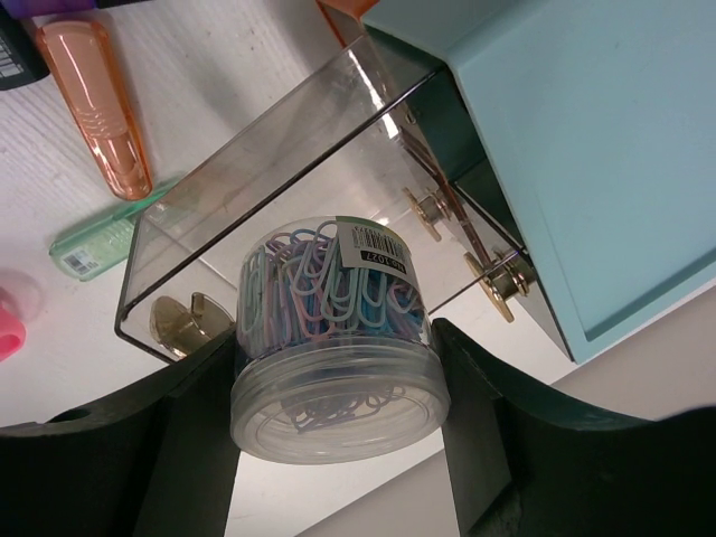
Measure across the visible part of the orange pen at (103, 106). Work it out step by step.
Actual size: about 2.5 cm
Endpoints: (77, 120), (127, 95)
Size in the image = sqrt((127 - 77)^2 + (120 - 95)^2) = 56 px
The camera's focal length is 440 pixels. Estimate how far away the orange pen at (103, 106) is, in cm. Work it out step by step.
Depth = focal length * actual size / size in the image = 440 * 2.5 / 56 = 19.6 cm
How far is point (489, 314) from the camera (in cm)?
40.6
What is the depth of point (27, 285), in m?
0.251
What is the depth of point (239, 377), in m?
0.109
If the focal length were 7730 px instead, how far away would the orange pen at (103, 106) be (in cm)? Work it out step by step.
Depth = focal length * actual size / size in the image = 7730 * 2.5 / 56 = 345.1 cm
